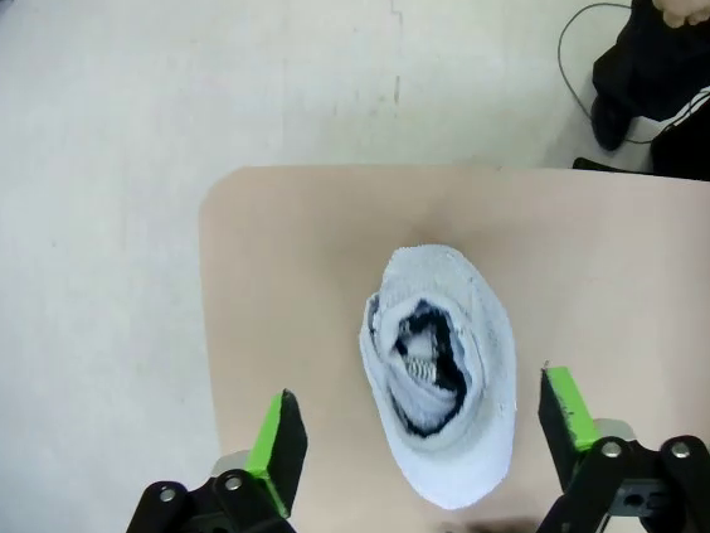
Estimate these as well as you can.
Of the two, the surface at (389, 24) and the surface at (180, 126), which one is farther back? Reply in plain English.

Checking the surface at (389, 24) against the surface at (180, 126), the farther from the camera turns out to be the surface at (180, 126).

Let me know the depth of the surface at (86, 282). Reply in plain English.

From where the picture was taken, the surface at (86, 282) is about 1.42 m away.

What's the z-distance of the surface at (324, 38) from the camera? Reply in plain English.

Measured from the camera, the surface at (324, 38) is 1.10 m away.

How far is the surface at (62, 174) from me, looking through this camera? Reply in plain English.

From the viewpoint of this photo, the surface at (62, 174) is 1.36 m away.

